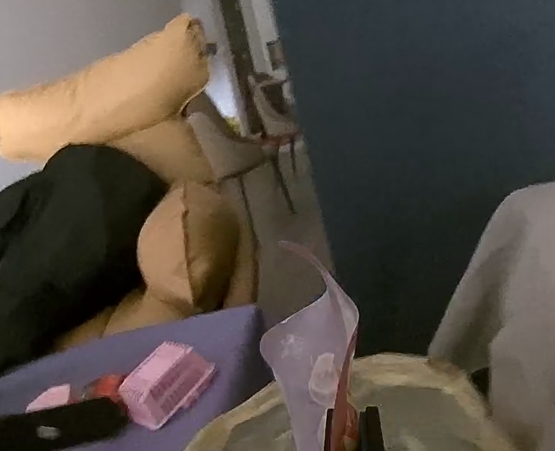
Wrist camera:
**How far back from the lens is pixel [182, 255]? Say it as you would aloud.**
Sixty-three centimetres

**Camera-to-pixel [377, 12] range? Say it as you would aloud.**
Thirty-four centimetres

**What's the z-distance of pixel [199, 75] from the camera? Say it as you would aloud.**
One hundred fourteen centimetres

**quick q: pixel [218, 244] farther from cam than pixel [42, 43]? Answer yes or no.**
No

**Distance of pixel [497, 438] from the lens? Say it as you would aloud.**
Twenty centimetres

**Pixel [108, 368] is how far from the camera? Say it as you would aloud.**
Fifty centimetres

